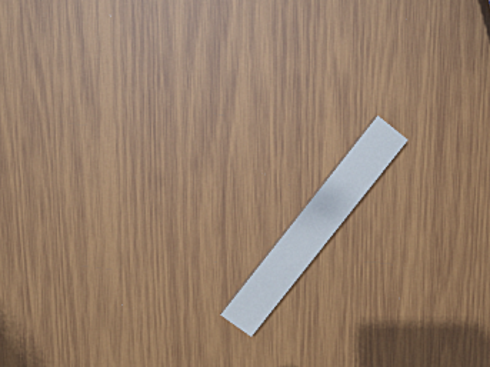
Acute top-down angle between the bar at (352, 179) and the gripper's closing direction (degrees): 52
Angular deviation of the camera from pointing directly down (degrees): 10
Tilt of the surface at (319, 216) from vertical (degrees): 90
